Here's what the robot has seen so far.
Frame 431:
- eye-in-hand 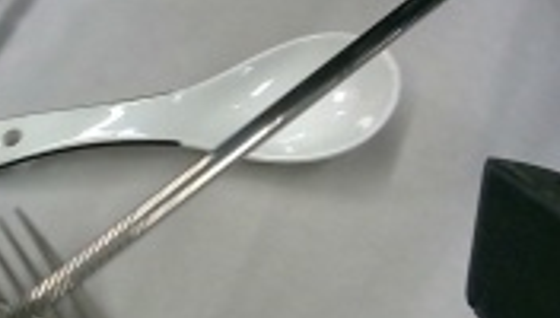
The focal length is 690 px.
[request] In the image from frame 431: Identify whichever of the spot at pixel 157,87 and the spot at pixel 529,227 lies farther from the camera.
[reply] the spot at pixel 157,87
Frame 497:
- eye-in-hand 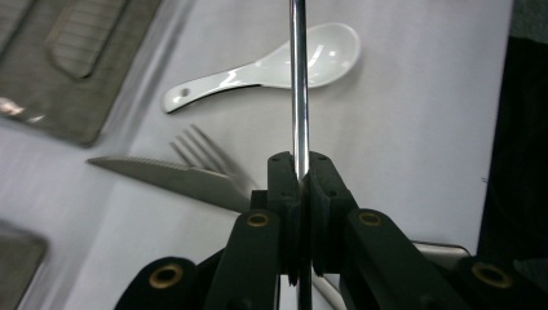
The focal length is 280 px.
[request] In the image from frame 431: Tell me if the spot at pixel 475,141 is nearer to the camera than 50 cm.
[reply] yep
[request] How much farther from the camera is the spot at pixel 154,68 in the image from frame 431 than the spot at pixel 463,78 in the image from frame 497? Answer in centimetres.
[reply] 4.2 cm
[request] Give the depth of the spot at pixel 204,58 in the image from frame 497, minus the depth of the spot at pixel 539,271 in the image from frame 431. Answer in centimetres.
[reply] 11.2 cm
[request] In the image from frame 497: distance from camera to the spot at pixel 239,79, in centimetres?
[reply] approx. 18.4 cm
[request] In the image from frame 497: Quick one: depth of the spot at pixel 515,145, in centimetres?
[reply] approx. 23.7 cm
